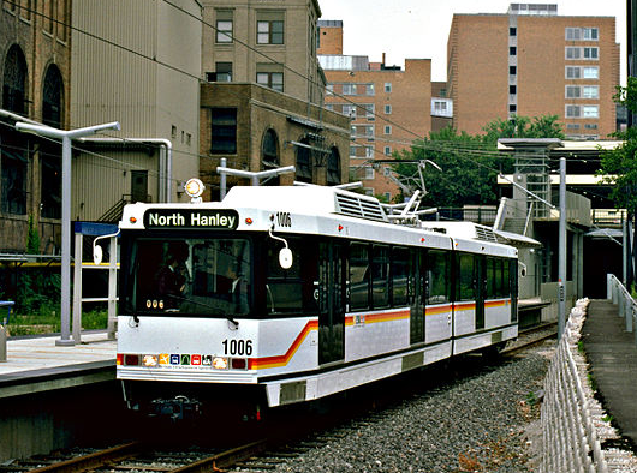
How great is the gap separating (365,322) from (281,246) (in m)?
2.96

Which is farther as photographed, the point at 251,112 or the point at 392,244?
the point at 251,112

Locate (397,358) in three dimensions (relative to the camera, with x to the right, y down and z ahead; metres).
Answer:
(1.31, 2.03, 16.88)

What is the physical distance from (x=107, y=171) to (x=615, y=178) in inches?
908

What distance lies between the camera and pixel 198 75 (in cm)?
5512

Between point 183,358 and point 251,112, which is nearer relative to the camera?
point 183,358

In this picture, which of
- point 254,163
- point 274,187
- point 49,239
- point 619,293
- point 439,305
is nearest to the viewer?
point 274,187

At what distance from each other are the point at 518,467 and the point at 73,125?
37.4 meters

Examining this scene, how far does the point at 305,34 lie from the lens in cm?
7075

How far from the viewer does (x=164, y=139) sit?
4570cm

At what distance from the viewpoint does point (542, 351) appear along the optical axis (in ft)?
101

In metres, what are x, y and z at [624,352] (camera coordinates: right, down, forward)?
(5.28, 2.00, 17.48)

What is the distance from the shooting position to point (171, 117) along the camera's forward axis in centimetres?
4917

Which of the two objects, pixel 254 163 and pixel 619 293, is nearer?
pixel 619 293

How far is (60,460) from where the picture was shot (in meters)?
11.8

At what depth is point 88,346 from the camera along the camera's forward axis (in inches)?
671

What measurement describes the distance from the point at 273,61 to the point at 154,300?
2306 inches

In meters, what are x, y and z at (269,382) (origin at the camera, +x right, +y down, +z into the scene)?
(-0.58, 1.75, 12.16)

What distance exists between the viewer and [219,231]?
1240cm

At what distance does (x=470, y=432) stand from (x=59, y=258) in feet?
88.3

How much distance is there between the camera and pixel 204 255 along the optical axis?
12485 millimetres

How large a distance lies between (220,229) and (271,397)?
212 centimetres

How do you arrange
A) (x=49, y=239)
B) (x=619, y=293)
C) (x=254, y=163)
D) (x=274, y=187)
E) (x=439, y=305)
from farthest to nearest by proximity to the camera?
1. (x=254, y=163)
2. (x=49, y=239)
3. (x=619, y=293)
4. (x=439, y=305)
5. (x=274, y=187)
